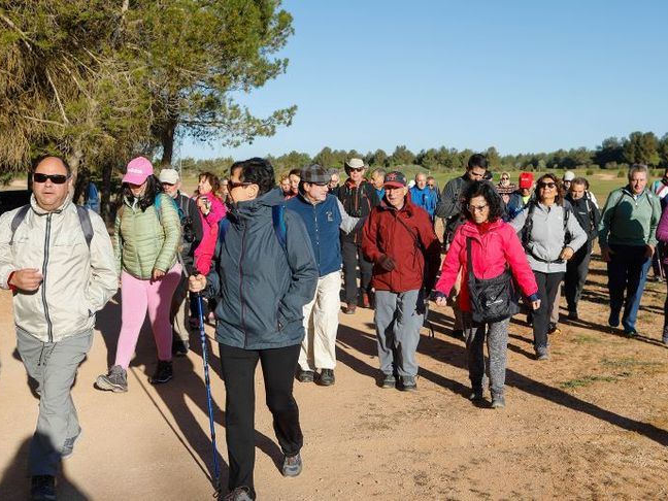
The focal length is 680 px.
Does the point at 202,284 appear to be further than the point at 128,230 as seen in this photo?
No

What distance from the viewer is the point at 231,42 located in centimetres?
1757

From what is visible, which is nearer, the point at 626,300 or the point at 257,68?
the point at 626,300

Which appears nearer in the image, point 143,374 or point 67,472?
point 67,472

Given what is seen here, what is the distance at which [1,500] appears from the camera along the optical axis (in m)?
4.20

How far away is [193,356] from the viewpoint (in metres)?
7.57

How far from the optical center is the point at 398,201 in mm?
6269

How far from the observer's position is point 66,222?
431 centimetres

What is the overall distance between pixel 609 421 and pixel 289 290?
3117 millimetres

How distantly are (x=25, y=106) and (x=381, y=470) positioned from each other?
12974mm

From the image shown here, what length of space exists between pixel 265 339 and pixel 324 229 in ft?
8.69

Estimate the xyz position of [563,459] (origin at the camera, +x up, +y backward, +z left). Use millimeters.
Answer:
(-1485, -4772, -1632)

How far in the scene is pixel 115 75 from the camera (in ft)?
48.1

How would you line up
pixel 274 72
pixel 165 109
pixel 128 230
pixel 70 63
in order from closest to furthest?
pixel 128 230, pixel 70 63, pixel 165 109, pixel 274 72

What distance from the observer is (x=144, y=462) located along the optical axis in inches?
187

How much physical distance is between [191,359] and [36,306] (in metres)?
3.33

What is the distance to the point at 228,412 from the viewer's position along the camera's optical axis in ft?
13.5

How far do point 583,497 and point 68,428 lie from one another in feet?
11.4

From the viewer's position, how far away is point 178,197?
7510mm

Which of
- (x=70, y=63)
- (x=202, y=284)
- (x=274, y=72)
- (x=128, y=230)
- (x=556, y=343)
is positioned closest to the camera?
(x=202, y=284)

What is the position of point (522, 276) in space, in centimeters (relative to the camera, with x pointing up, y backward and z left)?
(-22, -573, -161)

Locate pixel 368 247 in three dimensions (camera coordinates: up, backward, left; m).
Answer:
(0.02, -6.47, -0.33)

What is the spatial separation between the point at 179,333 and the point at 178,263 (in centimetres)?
115
